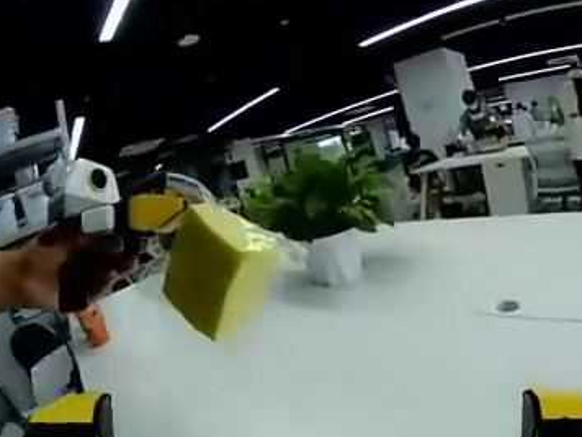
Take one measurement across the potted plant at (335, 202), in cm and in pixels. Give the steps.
Actual size ~ 27.6 cm
Edge pixels: (298, 240), (375, 163)
Size in pixels = sqrt((375 - 298)**2 + (240 - 163)**2) = 109 px
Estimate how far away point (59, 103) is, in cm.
163.2
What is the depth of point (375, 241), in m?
1.165
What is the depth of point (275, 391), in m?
0.484
